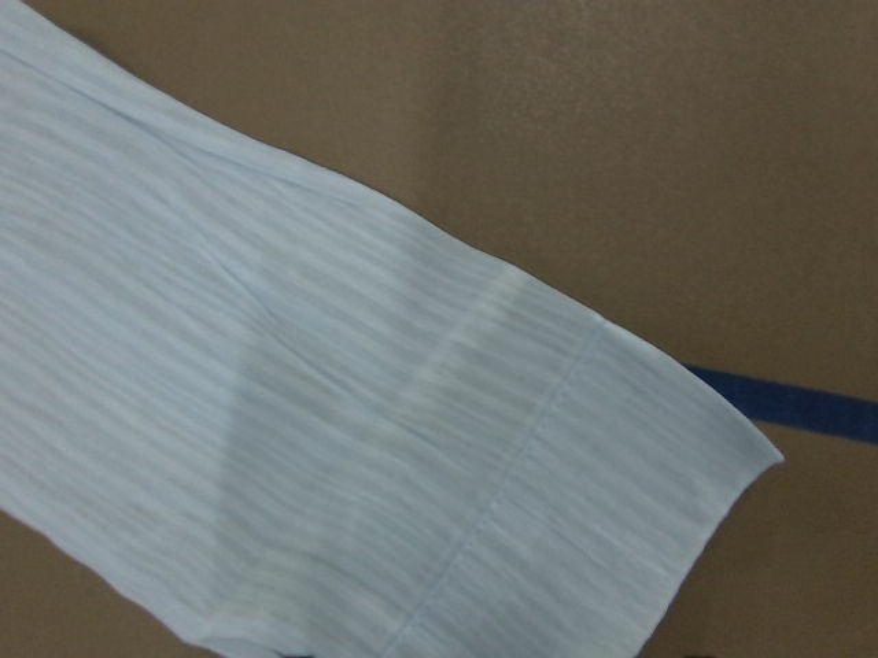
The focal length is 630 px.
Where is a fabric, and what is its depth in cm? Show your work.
Position in the image: (321, 431)
Edges: (174, 631), (402, 207)
Size in the image = √((402 - 174)² + (631 - 207)²) = 481 px
True size ≈ 12.4 cm
Distance from the camera = focal length · true size / size in the image = 630 · 12.4 / 481 = 16.2 cm
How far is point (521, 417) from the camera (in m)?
0.157
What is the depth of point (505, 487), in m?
0.158
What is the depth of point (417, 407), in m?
0.159
